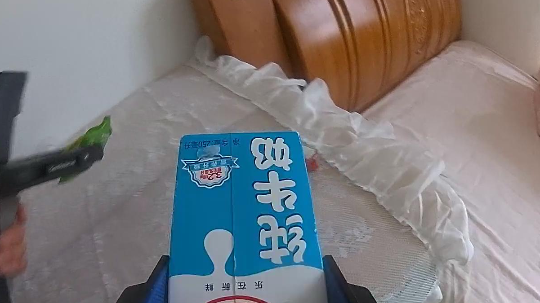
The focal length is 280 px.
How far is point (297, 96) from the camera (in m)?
0.369
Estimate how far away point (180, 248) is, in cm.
9.9
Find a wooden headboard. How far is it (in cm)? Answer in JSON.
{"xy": [350, 6], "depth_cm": 54.9}
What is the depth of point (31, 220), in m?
0.371
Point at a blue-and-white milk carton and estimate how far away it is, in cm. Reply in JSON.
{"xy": [247, 289], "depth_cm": 9.1}
